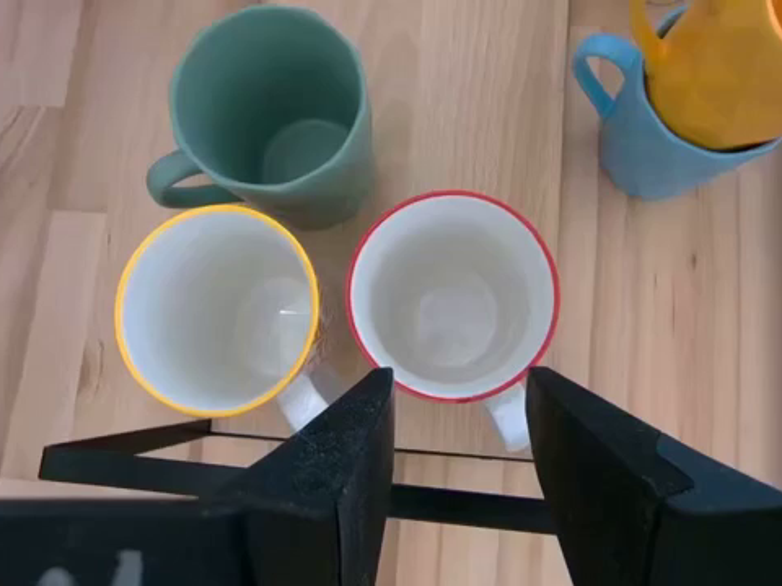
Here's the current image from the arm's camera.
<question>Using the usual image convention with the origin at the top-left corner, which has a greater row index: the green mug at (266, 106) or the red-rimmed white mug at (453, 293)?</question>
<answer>the red-rimmed white mug</answer>
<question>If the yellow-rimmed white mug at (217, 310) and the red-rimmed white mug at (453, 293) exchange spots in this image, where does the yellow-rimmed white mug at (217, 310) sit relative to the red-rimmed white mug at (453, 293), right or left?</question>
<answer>right</answer>
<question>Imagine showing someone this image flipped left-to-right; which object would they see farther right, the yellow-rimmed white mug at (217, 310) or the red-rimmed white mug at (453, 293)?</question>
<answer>the yellow-rimmed white mug</answer>
